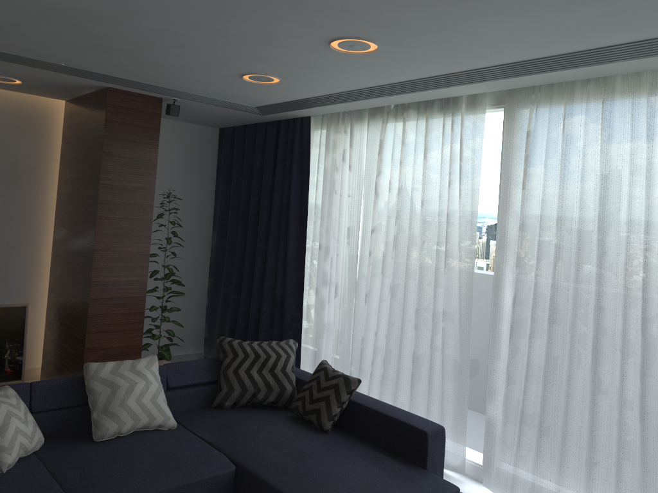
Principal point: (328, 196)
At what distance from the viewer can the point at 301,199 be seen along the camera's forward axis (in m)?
5.16

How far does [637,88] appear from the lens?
10.0ft

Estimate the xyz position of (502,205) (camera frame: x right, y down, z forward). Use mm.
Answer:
(1106, 59, 3626)

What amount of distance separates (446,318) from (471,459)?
95 cm

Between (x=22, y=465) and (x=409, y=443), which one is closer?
(x=22, y=465)

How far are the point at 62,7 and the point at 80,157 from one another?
2334 mm

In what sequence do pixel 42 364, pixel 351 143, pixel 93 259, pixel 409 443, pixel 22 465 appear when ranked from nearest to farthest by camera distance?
pixel 22 465 < pixel 409 443 < pixel 93 259 < pixel 351 143 < pixel 42 364

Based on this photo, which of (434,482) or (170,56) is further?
(170,56)

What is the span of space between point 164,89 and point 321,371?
7.83 ft

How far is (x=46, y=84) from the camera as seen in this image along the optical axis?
449 centimetres

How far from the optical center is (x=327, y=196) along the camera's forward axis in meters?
4.93

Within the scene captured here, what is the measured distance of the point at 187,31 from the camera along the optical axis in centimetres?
287

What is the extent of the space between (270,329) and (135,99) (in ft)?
7.88

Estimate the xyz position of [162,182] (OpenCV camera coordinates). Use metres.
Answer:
(-1.70, -0.14, 5.82)

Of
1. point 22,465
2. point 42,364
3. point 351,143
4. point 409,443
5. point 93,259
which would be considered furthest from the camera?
point 42,364

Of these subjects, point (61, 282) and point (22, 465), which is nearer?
point (22, 465)

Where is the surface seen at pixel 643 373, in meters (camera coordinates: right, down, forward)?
(1.60, 0.91, 2.89)

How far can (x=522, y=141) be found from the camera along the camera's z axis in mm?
3567

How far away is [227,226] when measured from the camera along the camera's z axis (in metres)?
6.05

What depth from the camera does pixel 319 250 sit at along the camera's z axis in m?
4.91

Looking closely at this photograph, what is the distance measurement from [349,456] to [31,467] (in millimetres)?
1655

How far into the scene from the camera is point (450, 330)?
3.90 m

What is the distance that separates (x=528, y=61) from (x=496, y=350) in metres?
1.79
